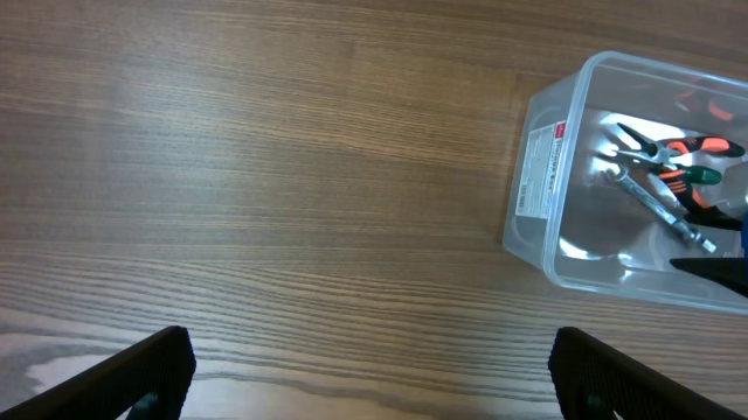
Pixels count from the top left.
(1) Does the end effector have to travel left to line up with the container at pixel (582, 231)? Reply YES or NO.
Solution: NO
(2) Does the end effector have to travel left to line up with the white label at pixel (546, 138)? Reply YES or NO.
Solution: NO
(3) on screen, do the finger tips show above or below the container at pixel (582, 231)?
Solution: The finger tips appear below the container at pixel (582, 231) in the photo.
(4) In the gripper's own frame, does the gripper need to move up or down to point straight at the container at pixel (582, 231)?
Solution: Shift down.
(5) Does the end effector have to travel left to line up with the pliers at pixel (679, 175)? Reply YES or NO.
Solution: NO
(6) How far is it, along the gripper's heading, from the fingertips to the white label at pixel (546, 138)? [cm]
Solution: Approx. 25.6 centimeters.
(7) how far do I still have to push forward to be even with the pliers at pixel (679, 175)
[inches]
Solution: About 11.8 inches, forward only.
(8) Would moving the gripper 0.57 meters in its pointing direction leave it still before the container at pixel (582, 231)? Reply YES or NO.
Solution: NO
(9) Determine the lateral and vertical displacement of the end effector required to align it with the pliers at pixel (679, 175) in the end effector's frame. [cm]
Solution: Go 32.0 centimeters to the right and 6.7 centimeters down.
